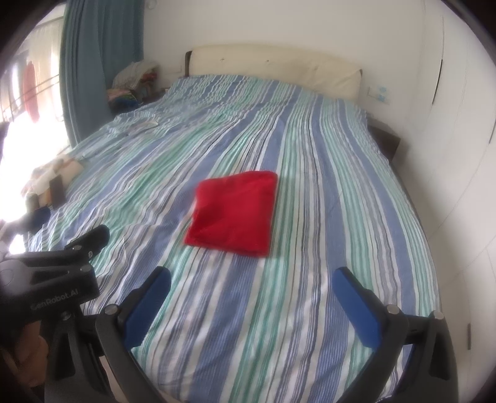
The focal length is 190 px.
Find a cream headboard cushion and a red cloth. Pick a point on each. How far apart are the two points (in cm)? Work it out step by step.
Cream headboard cushion: at (322, 73), depth ≈ 119.0 cm
Red cloth: at (235, 207), depth ≈ 43.1 cm
Offset in the image plane ≈ 131.9 cm
Depth offset = 119.0 − 43.1 = 75.9 cm
Total distance = √(offset in the image plane² + depth offset²) = √(131.9² + 75.9²) = 152.2 cm
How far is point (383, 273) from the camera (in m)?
0.35
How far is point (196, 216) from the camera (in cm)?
40.0
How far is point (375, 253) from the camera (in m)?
0.39
